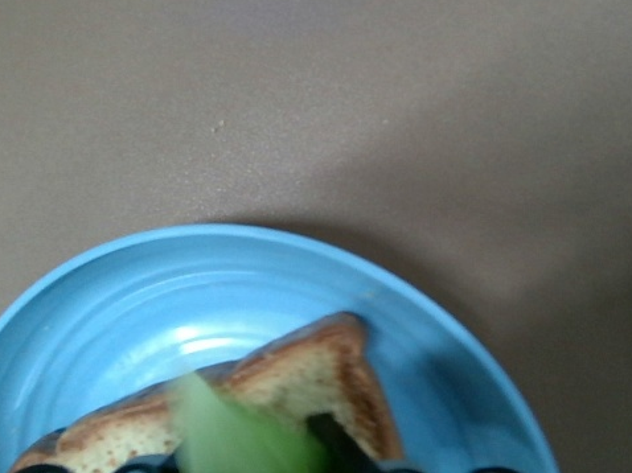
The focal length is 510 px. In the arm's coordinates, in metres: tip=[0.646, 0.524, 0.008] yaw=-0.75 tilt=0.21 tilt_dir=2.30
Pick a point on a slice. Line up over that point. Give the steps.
Slice: at (312, 371)
Going straight down, the gripper lands at: (280, 435)
Offset right in the image ≈ 0.014 m
Offset up in the image ≈ 0.026 m
Image right, in the arm's axes = (cos(yaw), sin(yaw)) = (cos(-0.75), sin(-0.75)) = (0.732, -0.682)
Image up, in the arm's axes = (-sin(yaw), cos(yaw)) = (0.682, 0.732)
Move = offset right × image right + offset up × image up = 0.014 × (0.732, -0.682) + 0.026 × (0.682, 0.732) = (0.028, 0.009) m
New position = tip + move = (0.646, 0.524) + (0.028, 0.009) = (0.674, 0.533) m
Distance to move = √(0.028² + 0.009²) = 0.029 m
Lined up already (within 0.02 m)? 0.029 ≥ 0.02, so no
